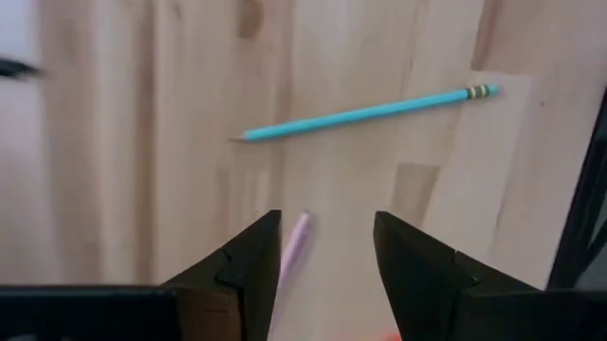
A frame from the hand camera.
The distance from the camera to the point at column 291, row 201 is 23.4 cm.
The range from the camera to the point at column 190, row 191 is 23.5 cm.
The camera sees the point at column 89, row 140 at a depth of 22.9 cm.
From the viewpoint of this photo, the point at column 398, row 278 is 8.5 cm away.
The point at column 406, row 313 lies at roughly 8.1 cm from the camera.
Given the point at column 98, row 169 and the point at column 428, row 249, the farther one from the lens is the point at column 98, row 169.
